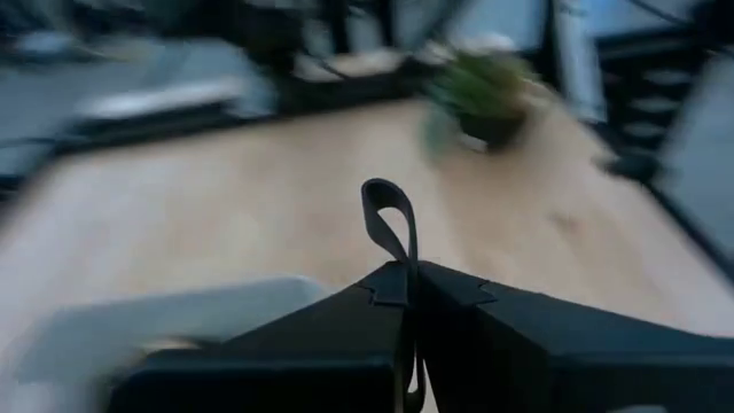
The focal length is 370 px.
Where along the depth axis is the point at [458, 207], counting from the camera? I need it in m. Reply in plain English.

The z-distance from the camera to the point at [458, 207] is 0.362 meters.

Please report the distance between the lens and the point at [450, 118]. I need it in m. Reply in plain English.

Measured from the camera, the point at [450, 118] is 0.421 meters away.

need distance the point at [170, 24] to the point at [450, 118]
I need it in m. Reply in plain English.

Measured point to point, the point at [170, 24] and the point at [450, 118] are 0.286 meters apart.

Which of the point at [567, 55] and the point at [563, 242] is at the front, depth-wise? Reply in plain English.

When the point at [567, 55] and the point at [563, 242] are compared by distance to the camera, the closer is the point at [563, 242].

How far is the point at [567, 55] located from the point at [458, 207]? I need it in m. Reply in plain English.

Straight-line distance, the point at [567, 55] to the point at [458, 207]: 0.254 meters.

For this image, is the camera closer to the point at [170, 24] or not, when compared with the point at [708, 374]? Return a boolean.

False

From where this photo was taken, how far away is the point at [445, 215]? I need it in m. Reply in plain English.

In this image, the depth of the point at [445, 215] is roughly 0.357 meters.

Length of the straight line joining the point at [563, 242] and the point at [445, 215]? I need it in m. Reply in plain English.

As the crow flies, the point at [563, 242] to the point at [445, 215] is 0.104 meters.

